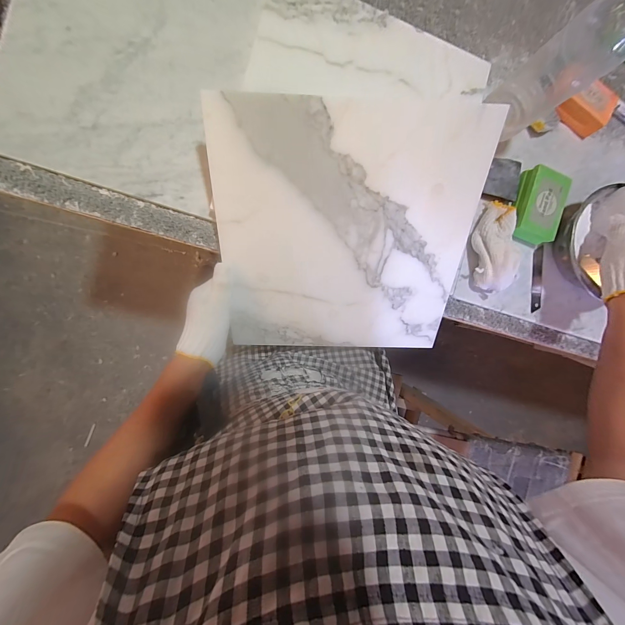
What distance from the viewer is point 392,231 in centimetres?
34.3

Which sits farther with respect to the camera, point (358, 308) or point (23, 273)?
point (23, 273)

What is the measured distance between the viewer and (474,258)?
0.410 m

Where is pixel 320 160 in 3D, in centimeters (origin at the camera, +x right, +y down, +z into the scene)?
(0.8, -16.1, 30.1)

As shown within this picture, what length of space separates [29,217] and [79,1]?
0.960 metres

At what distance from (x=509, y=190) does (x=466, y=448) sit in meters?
0.480

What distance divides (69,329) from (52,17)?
3.154 feet

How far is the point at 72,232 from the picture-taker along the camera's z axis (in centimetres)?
100.1

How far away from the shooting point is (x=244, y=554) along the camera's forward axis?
0.428 ft

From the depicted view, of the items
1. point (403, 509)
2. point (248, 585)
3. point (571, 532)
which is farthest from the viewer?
point (571, 532)

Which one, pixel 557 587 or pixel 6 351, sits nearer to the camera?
pixel 557 587

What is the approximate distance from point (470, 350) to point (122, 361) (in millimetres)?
1369

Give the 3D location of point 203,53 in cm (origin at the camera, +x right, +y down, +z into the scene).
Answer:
(-13.2, -31.5, 34.4)

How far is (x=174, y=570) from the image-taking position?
13.4 cm

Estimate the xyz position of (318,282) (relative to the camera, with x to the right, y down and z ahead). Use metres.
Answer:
(0.008, -0.040, 0.376)

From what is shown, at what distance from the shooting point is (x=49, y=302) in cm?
98.6

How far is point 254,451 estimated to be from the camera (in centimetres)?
18.2

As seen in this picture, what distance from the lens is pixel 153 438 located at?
301mm

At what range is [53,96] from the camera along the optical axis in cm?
31.5

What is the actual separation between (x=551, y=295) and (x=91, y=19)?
701 millimetres

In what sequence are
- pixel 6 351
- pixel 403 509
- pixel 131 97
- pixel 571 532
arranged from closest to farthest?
pixel 403 509 → pixel 571 532 → pixel 131 97 → pixel 6 351

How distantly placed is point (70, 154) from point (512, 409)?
1.693 metres

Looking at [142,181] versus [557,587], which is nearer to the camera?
[557,587]
